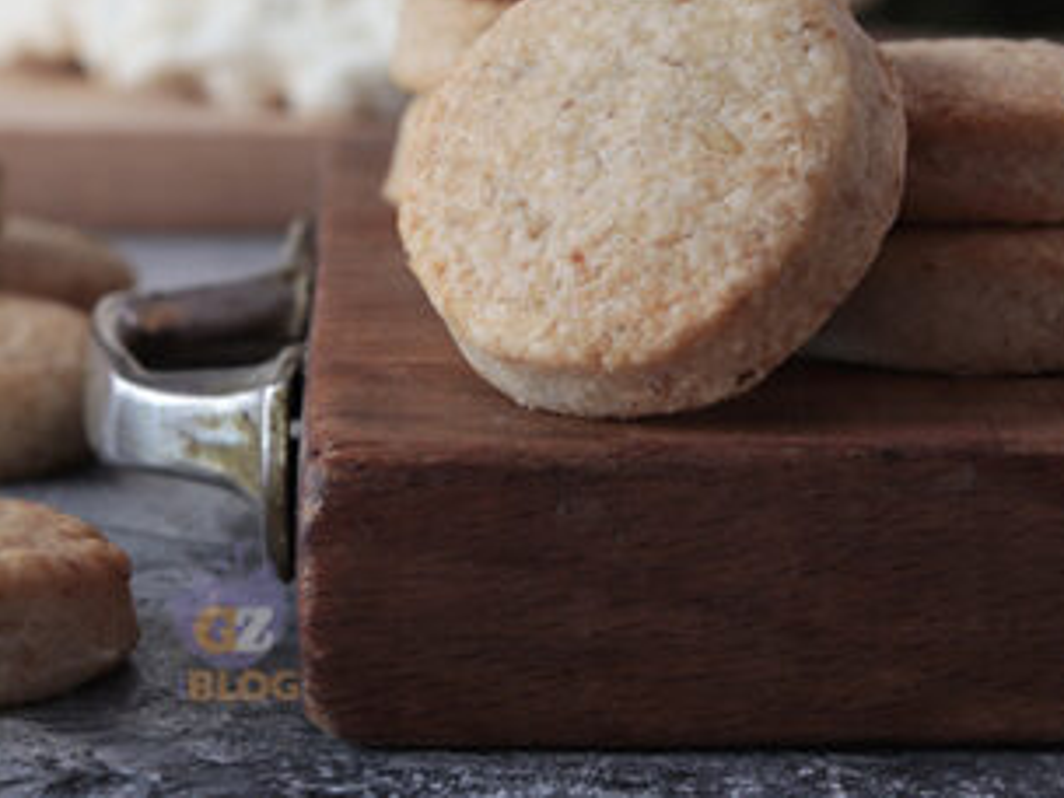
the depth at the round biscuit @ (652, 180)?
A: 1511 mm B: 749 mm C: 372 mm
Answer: C: 372 mm
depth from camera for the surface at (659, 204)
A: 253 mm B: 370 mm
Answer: B: 370 mm
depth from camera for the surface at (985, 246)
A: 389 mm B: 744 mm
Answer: A: 389 mm
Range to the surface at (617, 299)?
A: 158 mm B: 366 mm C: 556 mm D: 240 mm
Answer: B: 366 mm
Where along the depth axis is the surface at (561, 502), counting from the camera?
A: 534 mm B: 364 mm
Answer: B: 364 mm
